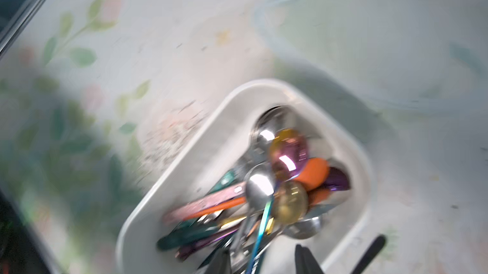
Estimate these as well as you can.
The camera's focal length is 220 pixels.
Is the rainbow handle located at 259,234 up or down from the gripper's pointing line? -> down
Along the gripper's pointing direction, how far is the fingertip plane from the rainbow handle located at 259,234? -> roughly 98 millimetres
